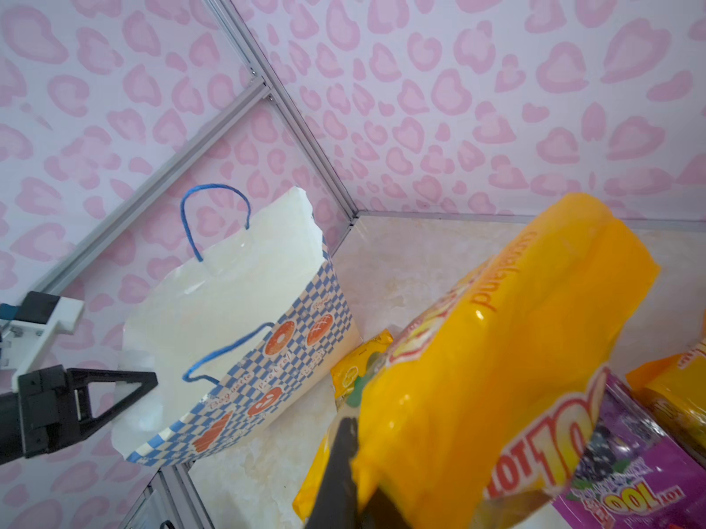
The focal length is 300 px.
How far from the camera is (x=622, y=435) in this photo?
0.277 metres

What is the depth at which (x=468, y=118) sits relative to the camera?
519 mm

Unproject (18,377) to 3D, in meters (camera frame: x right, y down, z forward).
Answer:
(-0.285, 0.090, 0.254)

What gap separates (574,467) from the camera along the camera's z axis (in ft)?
0.299

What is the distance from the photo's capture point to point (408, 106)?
566 mm

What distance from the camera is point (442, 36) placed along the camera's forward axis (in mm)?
449

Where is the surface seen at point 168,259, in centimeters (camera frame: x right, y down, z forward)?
(-38.7, -1.0, 62.6)

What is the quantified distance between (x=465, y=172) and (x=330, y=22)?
0.361 m

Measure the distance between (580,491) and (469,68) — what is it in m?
0.525

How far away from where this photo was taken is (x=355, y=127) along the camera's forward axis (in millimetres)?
682

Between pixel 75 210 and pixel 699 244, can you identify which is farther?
pixel 75 210

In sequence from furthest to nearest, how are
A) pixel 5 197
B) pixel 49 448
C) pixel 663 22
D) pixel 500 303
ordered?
pixel 5 197 → pixel 663 22 → pixel 49 448 → pixel 500 303

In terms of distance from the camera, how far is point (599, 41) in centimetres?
35.8

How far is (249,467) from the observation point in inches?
21.50

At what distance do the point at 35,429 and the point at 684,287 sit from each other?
717mm

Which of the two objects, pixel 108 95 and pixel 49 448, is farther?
pixel 108 95

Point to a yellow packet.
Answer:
(484, 366)

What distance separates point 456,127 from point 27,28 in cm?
69.6
